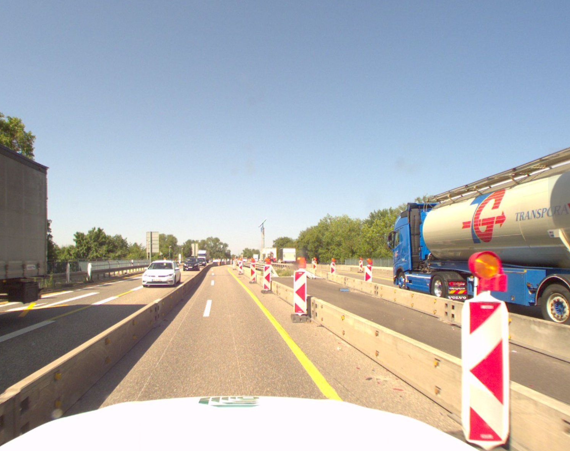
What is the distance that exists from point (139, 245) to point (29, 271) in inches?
2715

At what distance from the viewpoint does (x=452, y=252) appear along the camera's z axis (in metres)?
13.9

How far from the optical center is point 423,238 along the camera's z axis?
16589mm

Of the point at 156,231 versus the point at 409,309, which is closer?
the point at 409,309

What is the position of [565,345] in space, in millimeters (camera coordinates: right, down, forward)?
(3995, 1766, 6090)

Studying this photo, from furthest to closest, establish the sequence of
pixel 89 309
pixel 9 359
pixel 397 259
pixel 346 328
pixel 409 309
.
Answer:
pixel 397 259 > pixel 409 309 > pixel 89 309 > pixel 346 328 > pixel 9 359

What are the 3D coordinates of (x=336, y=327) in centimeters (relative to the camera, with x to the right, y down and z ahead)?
(93, 200, 742)

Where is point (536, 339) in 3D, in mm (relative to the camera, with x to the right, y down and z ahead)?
(3947, 1856, 6643)

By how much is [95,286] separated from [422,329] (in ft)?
57.2

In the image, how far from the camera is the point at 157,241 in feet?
220

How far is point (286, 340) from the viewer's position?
6.73 meters

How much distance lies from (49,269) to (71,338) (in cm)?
375

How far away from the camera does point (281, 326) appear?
817cm

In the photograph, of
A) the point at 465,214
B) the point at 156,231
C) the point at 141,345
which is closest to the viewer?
the point at 141,345

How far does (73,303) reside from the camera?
38.4ft

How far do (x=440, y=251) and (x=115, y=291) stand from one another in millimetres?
13730

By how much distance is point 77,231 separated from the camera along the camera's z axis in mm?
51566

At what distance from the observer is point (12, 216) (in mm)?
7527

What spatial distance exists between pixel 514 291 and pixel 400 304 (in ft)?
10.7

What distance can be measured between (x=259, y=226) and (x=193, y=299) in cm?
3741

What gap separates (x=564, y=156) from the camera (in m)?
9.42

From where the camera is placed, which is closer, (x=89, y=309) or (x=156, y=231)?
(x=89, y=309)
